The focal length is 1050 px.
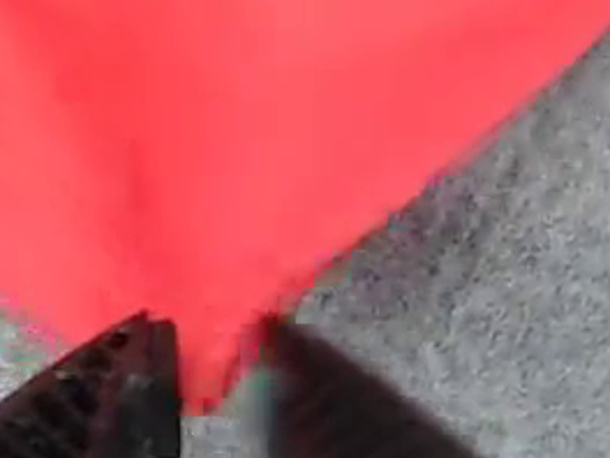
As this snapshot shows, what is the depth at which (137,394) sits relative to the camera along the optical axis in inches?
4.65

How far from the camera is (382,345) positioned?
206 millimetres

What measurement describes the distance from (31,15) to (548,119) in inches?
3.95

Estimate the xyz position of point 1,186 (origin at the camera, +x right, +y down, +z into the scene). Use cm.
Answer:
(-4.8, -0.7, 16.4)

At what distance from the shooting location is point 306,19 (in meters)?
0.17

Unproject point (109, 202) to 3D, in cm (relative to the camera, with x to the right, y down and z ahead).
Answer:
(-3.0, -0.4, 16.2)

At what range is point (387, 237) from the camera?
0.20 meters

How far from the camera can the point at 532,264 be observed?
0.21 meters

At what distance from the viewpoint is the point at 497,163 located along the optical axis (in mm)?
204

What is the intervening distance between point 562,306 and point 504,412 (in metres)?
0.02

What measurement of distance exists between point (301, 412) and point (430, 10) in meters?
0.08

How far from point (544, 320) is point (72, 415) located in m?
0.12

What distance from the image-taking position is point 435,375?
0.689 feet

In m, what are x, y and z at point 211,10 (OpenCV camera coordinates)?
(-0.015, -0.036, 0.170)

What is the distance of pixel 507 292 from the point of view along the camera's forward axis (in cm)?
21.0

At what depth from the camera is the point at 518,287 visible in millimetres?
210
